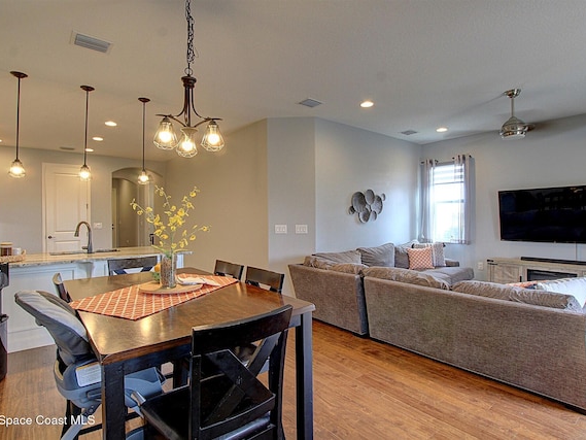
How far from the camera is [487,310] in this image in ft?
8.59

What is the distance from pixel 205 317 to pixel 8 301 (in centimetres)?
287

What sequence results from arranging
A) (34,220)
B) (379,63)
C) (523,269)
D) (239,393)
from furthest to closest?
(34,220) → (523,269) → (379,63) → (239,393)

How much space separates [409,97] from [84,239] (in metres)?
6.68

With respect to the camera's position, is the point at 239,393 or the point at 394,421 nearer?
the point at 239,393

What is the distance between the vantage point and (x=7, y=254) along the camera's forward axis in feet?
11.2

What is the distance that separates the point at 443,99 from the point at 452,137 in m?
2.26

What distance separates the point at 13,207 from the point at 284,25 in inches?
254

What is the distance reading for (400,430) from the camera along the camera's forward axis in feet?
7.03

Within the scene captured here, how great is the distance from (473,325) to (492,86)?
8.42ft

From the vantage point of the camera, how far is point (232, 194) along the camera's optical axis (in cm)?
546

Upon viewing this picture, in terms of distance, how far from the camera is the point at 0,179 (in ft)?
19.7

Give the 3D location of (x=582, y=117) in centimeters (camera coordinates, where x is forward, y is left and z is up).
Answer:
(477, -403, 142)

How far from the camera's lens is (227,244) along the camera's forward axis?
5.56 meters

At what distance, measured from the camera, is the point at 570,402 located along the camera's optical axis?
7.69ft

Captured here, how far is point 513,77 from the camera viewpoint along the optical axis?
11.3 feet

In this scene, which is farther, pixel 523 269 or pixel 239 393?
pixel 523 269

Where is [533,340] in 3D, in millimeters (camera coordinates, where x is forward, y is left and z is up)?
(2417, -1706, -853)

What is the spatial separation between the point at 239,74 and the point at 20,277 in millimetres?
2957

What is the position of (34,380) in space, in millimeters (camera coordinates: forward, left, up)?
(2724, 2132, -1323)

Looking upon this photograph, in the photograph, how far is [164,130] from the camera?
7.69 ft

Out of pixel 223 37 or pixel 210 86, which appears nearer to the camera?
pixel 223 37

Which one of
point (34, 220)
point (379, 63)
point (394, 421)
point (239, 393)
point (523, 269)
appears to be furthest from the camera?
point (34, 220)
